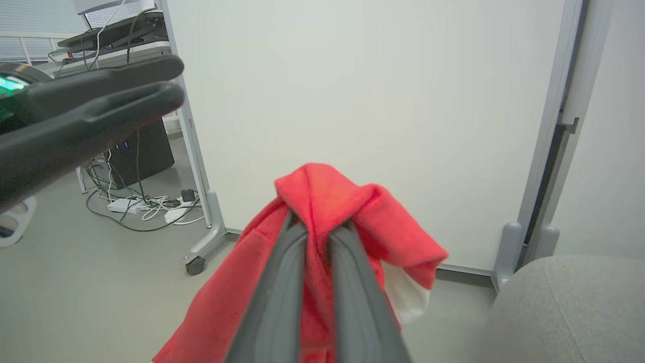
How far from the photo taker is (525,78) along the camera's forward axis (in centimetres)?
48.7

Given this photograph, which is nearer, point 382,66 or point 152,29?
point 382,66

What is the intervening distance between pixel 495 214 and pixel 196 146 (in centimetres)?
94.1

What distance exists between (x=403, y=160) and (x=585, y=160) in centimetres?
38.0

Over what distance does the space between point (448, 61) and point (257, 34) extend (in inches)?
18.73

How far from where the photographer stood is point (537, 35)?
0.45 meters

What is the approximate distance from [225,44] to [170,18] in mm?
205

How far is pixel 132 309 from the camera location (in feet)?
2.39

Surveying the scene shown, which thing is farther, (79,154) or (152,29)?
(152,29)

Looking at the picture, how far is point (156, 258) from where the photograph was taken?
950mm

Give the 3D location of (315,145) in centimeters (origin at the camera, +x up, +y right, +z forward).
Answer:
(10.0, -1.5, 70.8)

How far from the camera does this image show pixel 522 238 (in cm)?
60.9

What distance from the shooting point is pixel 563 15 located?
16.78 inches

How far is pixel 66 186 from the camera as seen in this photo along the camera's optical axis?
71.08 inches

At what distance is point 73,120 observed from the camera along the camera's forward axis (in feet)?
0.24

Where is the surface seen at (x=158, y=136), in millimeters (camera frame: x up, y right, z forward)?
(356, -1311, 1974)

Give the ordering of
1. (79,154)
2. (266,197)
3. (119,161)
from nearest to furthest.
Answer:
(79,154) → (266,197) → (119,161)

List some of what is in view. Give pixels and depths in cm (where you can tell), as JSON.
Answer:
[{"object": "cloth", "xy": [322, 192]}, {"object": "dark box", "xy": [144, 150], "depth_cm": 184.5}]
